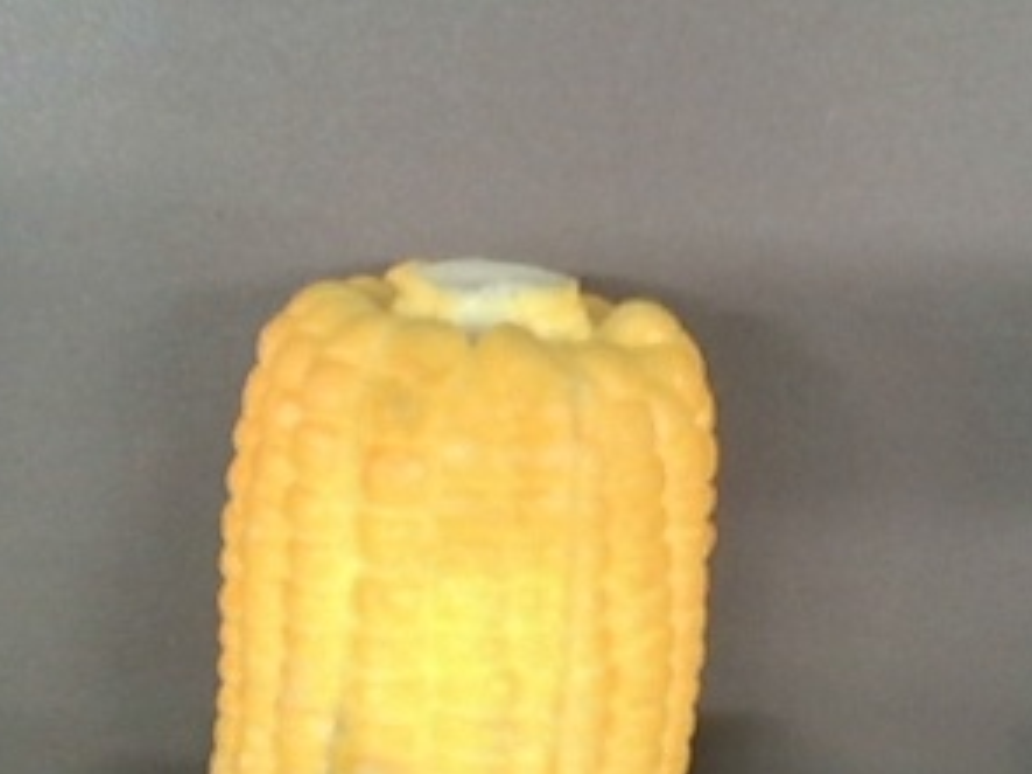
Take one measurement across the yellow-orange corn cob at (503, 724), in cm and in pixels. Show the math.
True span ≈ 4.8 cm
Endpoints: (216, 711), (695, 734)
Span in the image = √((695 − 216)² + (734 − 711)²) = 480 px
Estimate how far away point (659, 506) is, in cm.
13.0
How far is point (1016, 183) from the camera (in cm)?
15.9
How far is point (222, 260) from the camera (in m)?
0.160
